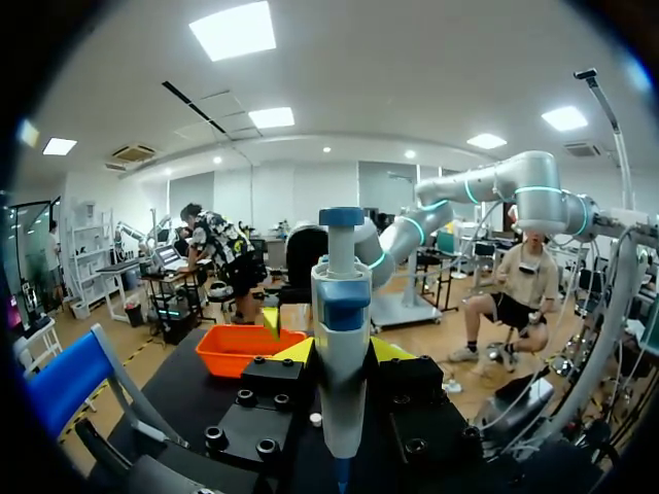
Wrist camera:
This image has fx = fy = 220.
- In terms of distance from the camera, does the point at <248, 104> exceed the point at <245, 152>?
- No
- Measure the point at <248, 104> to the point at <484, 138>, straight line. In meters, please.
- About 3.71 m.
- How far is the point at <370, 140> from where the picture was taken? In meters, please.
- Around 3.57 m.
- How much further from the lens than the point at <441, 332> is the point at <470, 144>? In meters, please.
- My estimate is 1.49 m.
